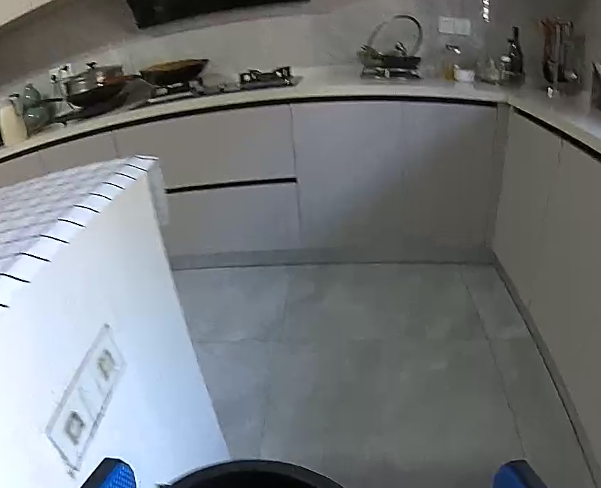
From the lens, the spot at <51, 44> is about 2.00 meters away.
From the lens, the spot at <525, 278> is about 1.46 meters away.
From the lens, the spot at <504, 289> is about 1.70 meters away.
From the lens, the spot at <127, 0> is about 1.77 meters away.
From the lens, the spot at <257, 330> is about 1.58 meters away.
